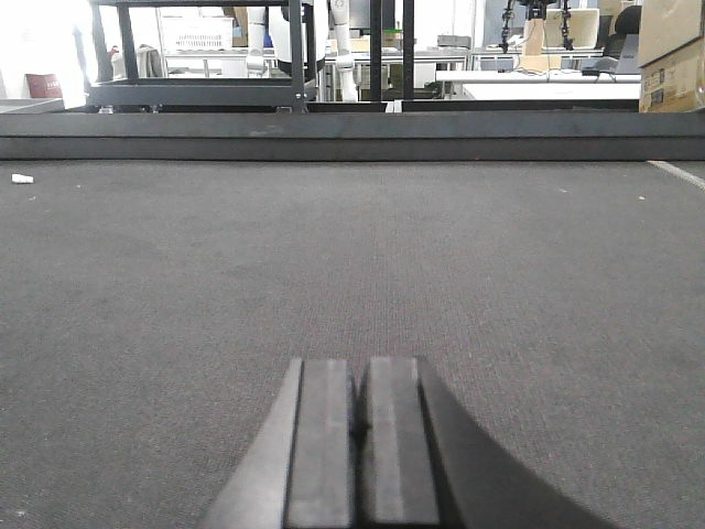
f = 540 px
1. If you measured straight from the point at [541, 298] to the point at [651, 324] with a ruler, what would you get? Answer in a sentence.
The distance separating the point at [541, 298] and the point at [651, 324] is roughly 0.083m.
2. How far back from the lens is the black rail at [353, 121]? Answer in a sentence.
In this image, the depth of the black rail at [353, 121] is roughly 0.912m.
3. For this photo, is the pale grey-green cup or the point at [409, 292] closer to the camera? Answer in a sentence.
This photo doesn't show any pale grey-green cup.
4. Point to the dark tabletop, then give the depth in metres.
[530, 285], 0.488m
